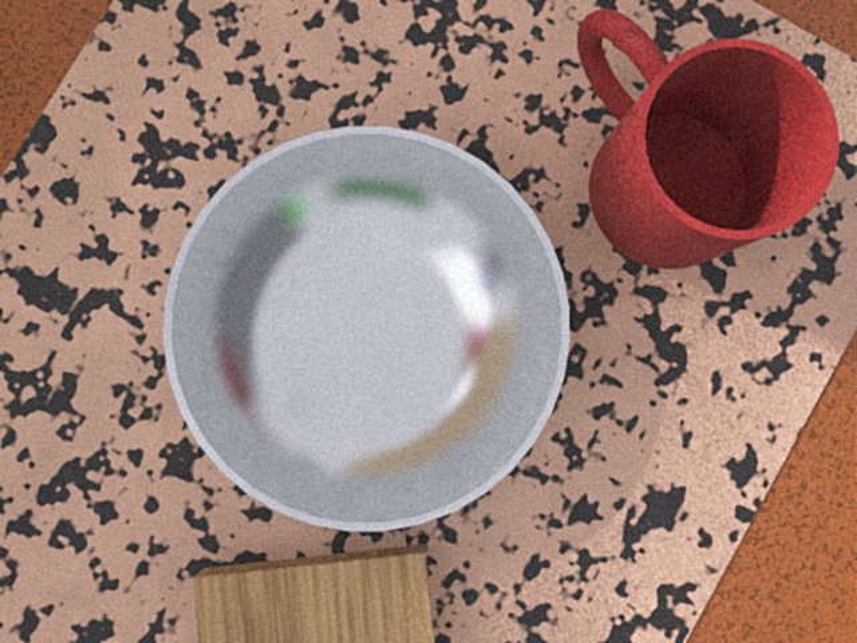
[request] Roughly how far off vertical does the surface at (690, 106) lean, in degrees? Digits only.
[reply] 0
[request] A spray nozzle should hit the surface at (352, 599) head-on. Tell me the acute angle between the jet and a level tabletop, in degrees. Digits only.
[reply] 90
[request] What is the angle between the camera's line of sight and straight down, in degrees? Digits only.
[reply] 4
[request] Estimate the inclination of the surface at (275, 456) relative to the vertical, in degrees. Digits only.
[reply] 42
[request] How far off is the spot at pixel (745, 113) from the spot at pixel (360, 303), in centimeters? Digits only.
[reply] 17
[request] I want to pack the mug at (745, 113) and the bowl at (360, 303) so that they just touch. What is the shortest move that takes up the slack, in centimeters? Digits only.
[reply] 3
